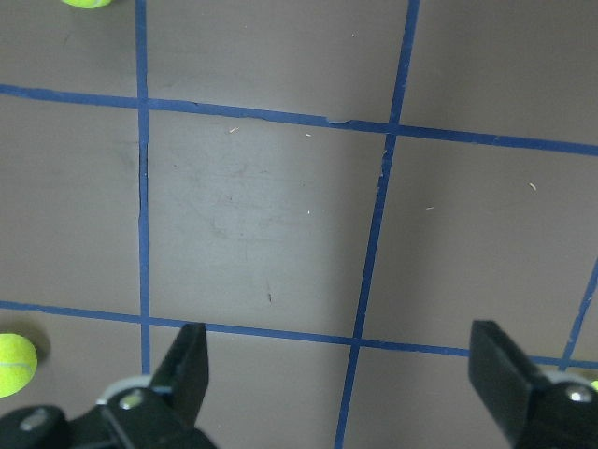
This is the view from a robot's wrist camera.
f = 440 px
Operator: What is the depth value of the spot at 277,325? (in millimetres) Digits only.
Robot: 491
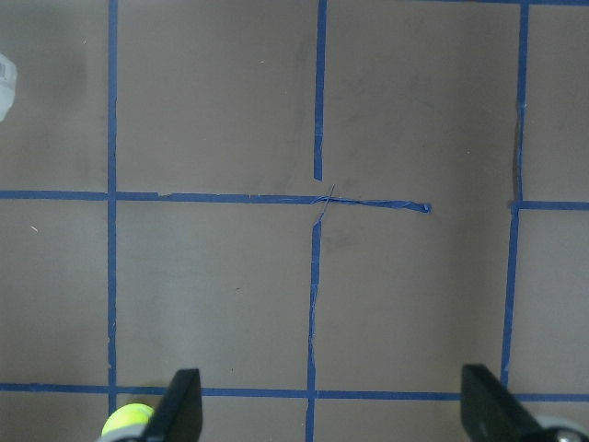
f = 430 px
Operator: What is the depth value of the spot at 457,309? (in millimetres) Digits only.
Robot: 518
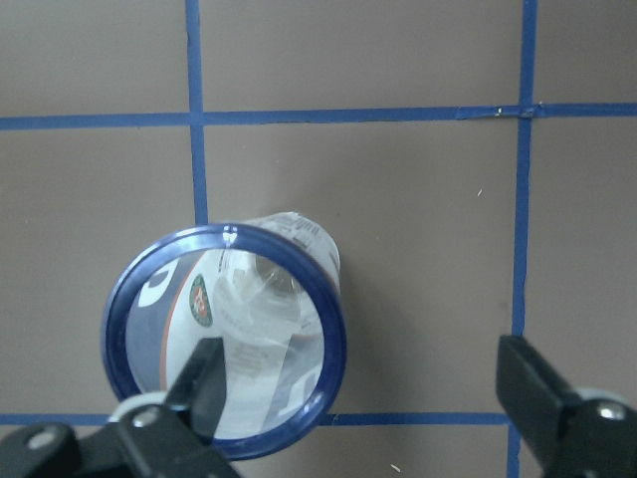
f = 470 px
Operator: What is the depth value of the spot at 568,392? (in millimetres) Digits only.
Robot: 111
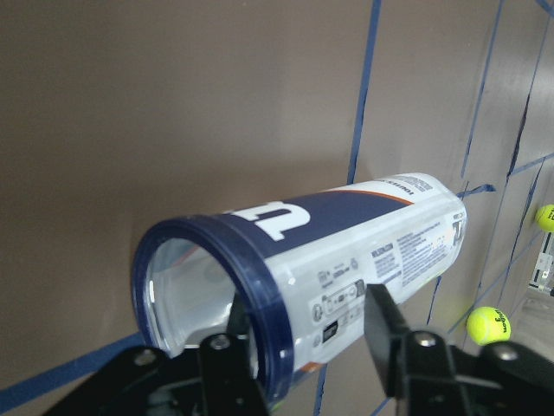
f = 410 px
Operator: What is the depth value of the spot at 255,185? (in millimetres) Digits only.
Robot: 212
